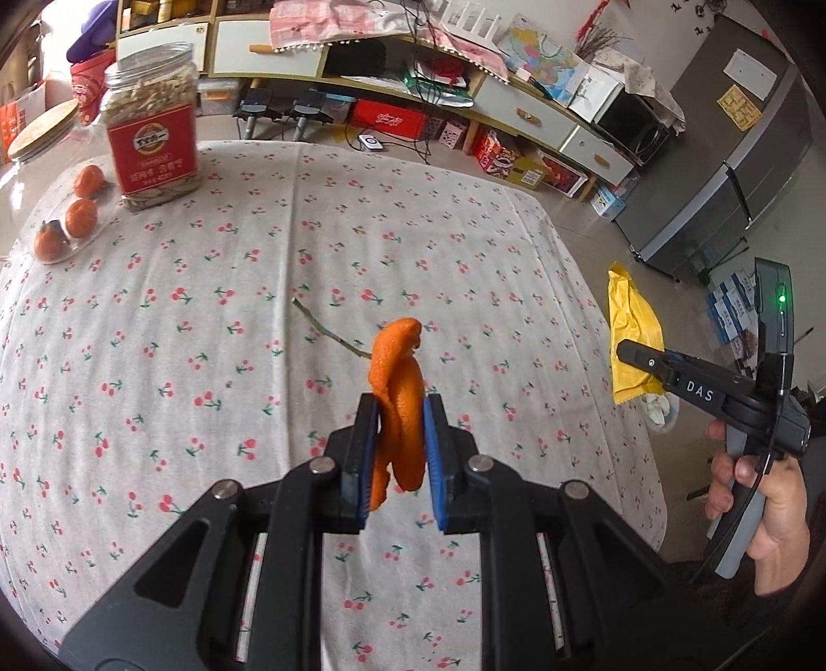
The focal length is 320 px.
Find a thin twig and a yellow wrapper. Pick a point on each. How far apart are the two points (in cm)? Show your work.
Thin twig: at (316, 324), depth: about 23.0 cm
Yellow wrapper: at (632, 318), depth: about 20.0 cm
Gap across the image: about 24.4 cm
Depth gap = 23.0 - 20.0 = 3.0 cm
Total distance = sqrt(gap across the image^2 + depth gap^2) = sqrt(24.4^2 + 3.0^2) = 24.6 cm
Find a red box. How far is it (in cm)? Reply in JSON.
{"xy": [385, 117], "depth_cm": 100.2}
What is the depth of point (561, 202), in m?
1.302
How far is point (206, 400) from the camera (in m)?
0.173
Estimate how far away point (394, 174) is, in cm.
35.9
